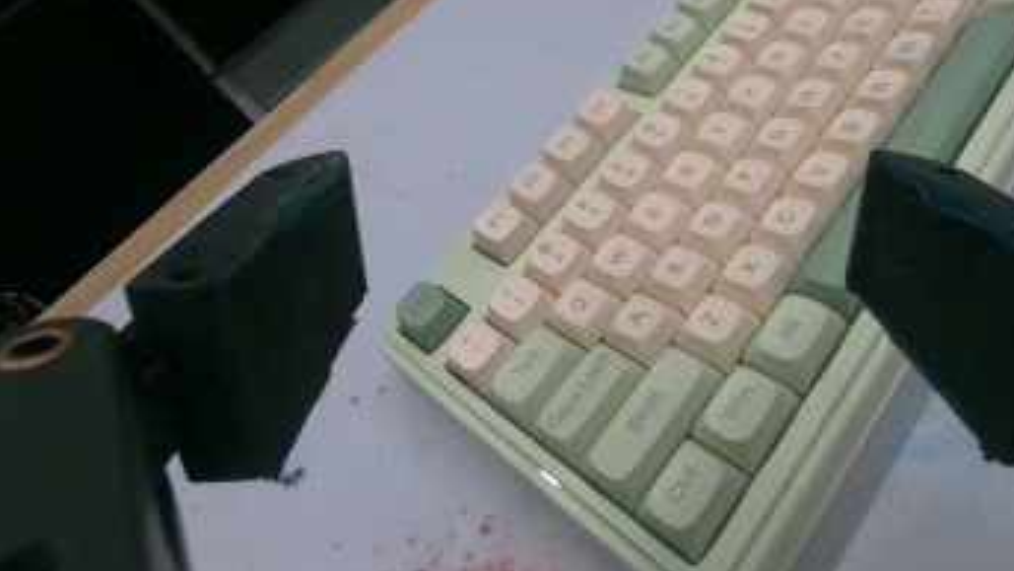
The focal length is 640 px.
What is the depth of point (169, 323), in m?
0.066
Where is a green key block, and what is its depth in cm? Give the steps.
Location: (433, 312)
Opposite edges: (408, 338), (444, 294)
Size in pixels = √((444 − 408)² + (338 − 294)²) = 57 px
Actual size ≈ 1.8 cm
Distance = focal length × actual size ÷ size in pixels = 640 × 1.8 ÷ 57 = 20.2 cm
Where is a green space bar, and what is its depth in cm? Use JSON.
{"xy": [932, 134], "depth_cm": 18.1}
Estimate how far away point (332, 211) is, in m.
0.093
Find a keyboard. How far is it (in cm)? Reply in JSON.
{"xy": [637, 332], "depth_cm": 17.6}
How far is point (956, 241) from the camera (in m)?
0.080
